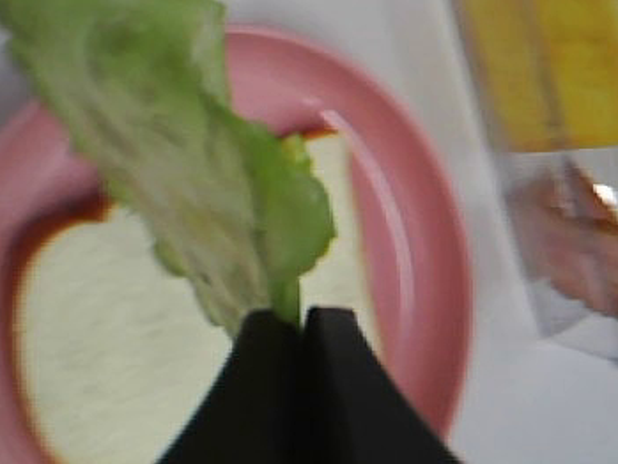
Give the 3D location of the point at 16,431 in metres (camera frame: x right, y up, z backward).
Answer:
(-0.095, -0.064, -0.293)

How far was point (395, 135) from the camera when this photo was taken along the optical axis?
343 millimetres

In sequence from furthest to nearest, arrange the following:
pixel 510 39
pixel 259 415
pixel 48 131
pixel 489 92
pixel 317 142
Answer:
pixel 489 92
pixel 510 39
pixel 317 142
pixel 48 131
pixel 259 415

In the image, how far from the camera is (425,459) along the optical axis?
0.272 ft

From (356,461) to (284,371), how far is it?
2.0 centimetres

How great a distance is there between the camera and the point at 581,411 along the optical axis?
43.6 centimetres

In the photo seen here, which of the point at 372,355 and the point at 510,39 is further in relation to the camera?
the point at 510,39

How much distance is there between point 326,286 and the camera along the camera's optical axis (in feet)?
1.110

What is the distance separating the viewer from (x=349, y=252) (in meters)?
0.345

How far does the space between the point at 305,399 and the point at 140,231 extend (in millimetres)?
201

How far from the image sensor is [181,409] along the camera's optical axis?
0.306 meters

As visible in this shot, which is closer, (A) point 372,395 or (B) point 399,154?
(A) point 372,395

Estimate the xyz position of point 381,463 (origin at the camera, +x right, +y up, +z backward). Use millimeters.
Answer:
(7, -21, -82)

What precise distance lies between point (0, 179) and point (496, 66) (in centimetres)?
21.5

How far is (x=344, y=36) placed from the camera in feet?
1.193

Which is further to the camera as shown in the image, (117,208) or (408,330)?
(408,330)

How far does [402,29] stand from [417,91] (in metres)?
0.028

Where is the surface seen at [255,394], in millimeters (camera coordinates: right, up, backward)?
(-6, -17, -94)

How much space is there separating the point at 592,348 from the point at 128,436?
0.211 metres

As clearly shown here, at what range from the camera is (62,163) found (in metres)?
0.297

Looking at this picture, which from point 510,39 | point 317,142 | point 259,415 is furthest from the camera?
point 510,39

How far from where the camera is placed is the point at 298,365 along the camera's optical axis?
0.342 ft

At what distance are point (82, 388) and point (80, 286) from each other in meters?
0.033
